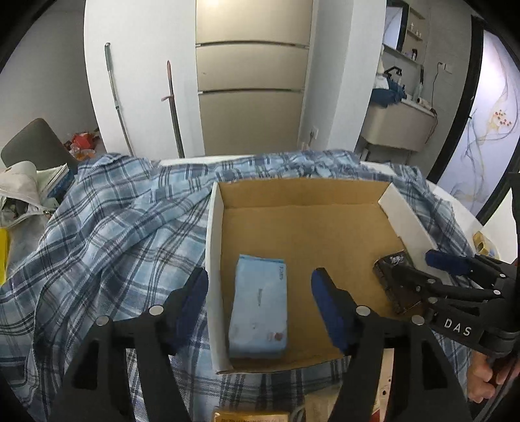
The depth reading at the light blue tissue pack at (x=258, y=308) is 14 centimeters.
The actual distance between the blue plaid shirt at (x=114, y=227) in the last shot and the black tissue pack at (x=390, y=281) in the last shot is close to 31 centimeters.
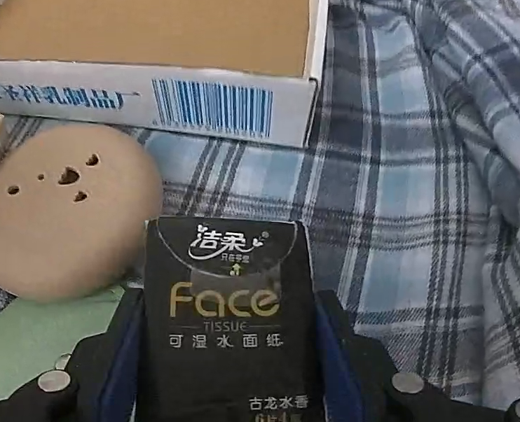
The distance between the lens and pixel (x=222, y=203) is 17 centimeters.
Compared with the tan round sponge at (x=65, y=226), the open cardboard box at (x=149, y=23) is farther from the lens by 9 centimeters.
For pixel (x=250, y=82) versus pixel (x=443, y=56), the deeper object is pixel (x=443, y=56).
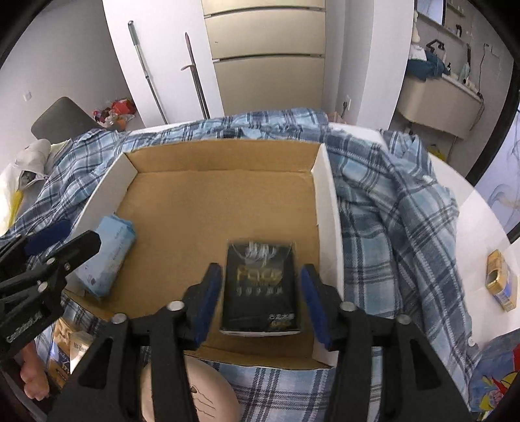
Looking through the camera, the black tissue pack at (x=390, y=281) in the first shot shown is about 16 centimeters away.
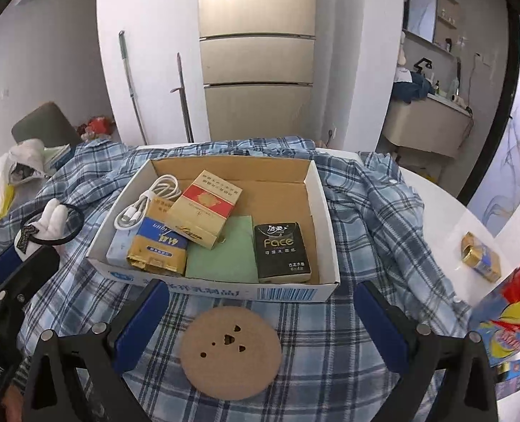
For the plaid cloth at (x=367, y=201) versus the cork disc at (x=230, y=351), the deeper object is the plaid cloth.
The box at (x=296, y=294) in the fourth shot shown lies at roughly 17 centimeters from the camera.
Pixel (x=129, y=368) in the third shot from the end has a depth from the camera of 9 centimeters.
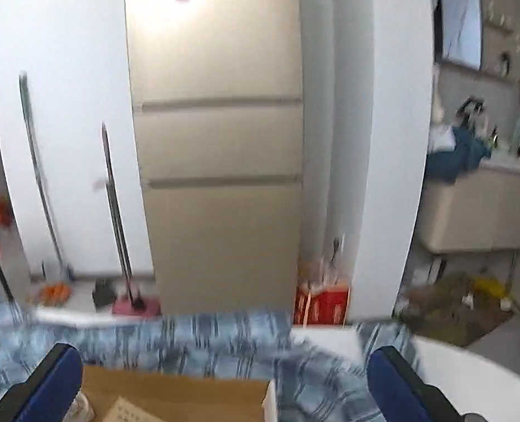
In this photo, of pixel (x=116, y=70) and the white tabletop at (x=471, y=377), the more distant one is pixel (x=116, y=70).
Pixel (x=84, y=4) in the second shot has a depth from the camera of 25 centimeters.
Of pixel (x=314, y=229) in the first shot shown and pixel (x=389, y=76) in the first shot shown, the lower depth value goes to pixel (x=314, y=229) in the first shot shown.
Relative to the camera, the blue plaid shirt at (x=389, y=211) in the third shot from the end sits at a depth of 15 centimeters.
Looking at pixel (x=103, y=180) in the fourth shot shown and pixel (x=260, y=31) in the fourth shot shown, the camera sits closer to pixel (x=103, y=180) in the fourth shot shown.
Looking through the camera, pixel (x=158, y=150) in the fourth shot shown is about 38 centimeters away.
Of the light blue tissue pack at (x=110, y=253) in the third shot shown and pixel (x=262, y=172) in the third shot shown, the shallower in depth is the light blue tissue pack at (x=110, y=253) in the third shot shown.
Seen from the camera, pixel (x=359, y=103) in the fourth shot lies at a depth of 103 centimeters.
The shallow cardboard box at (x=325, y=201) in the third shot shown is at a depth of 15 centimeters.
